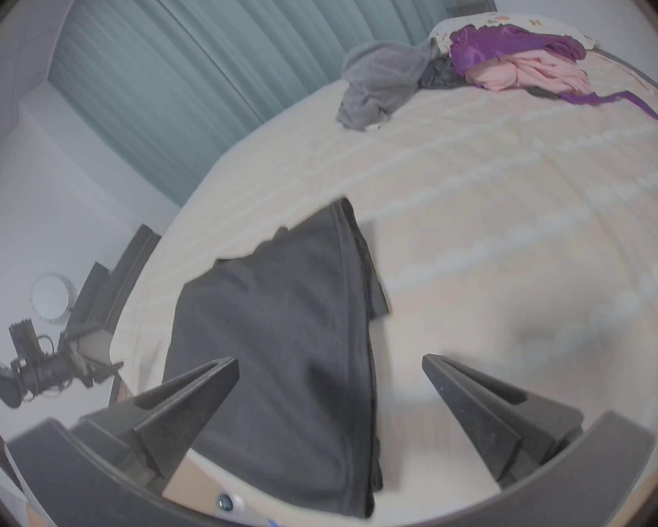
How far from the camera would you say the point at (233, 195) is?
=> 19.1 inches or so.
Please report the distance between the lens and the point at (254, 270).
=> 8.4 inches.
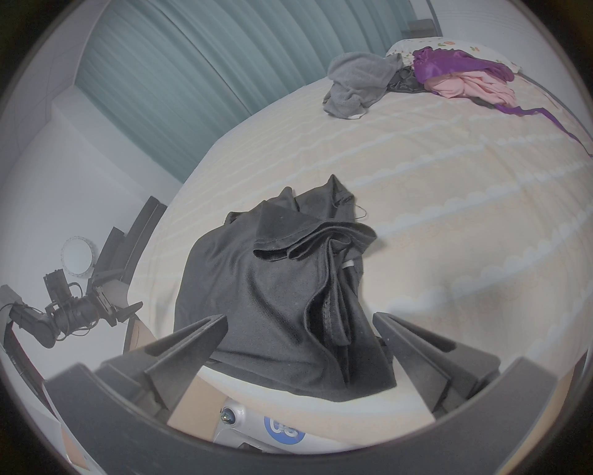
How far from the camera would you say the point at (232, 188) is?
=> 15.1 inches or so.
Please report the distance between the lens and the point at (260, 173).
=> 13.7 inches.
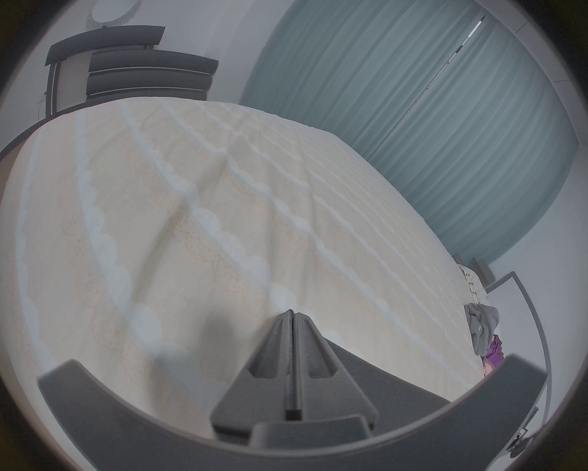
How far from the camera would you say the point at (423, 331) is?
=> 6.9 inches or so.
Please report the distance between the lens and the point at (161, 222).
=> 3.6 inches.
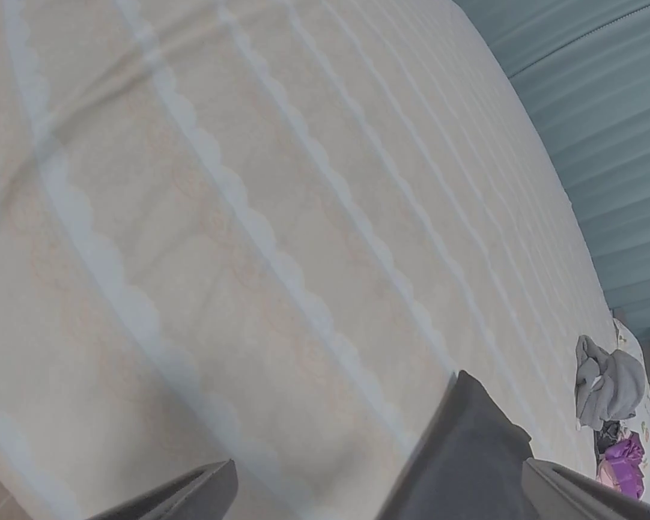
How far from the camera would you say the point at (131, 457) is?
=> 4.0 inches or so.
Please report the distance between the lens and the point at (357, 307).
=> 7.7 inches.
